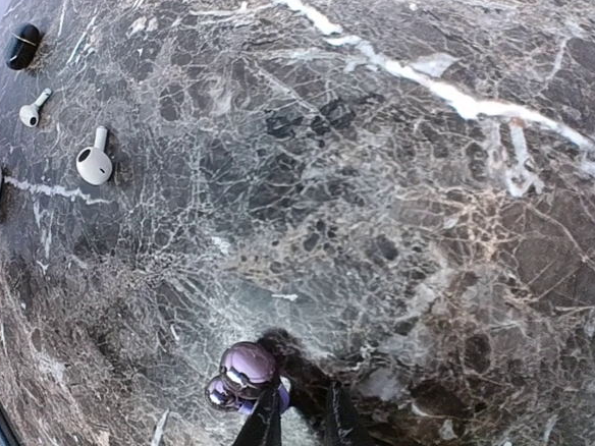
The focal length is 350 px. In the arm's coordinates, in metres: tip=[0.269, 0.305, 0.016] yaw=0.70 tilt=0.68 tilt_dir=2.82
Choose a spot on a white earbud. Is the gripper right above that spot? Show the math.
White earbud: at (94, 165)
Spot straight below the gripper: (302, 404)
Gap right in the picture ≈ -0.097 m
Gap up in the picture ≈ 0.085 m
Picture right, in the arm's axes = (cos(yaw), sin(yaw)) = (cos(0.70), sin(0.70)) = (0.765, 0.644)
Picture up, in the arm's axes = (-sin(yaw), cos(yaw)) = (-0.644, 0.765)
Move = gap right · picture right + gap up · picture up = -0.097 · (0.765, 0.644) + 0.085 · (-0.644, 0.765) = (-0.129, 0.003) m
Goal = tip + move = (0.269, 0.305) + (-0.129, 0.003) = (0.140, 0.308) m
Length of the move = √((-0.129)² + 0.003²) = 0.129 m
Lined up (within 0.02 m)? 0.129 ≥ 0.02, so no
